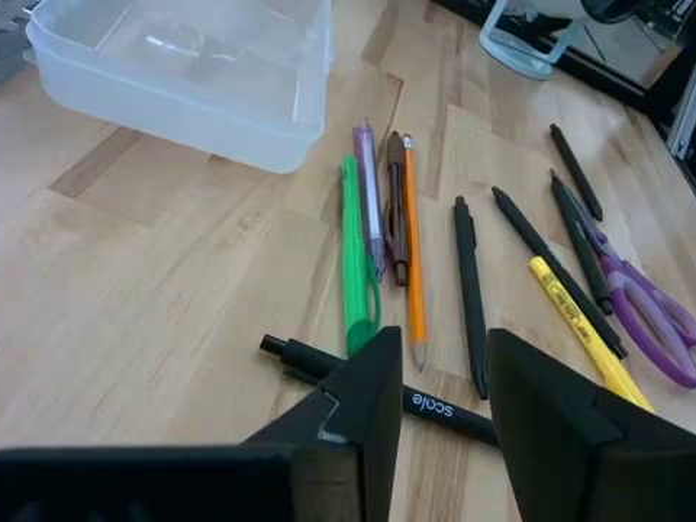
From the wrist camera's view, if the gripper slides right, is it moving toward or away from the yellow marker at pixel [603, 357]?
toward
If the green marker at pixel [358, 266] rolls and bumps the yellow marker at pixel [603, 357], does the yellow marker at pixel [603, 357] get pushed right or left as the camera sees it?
right
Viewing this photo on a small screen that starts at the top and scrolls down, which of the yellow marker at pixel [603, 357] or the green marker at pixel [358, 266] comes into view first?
the green marker
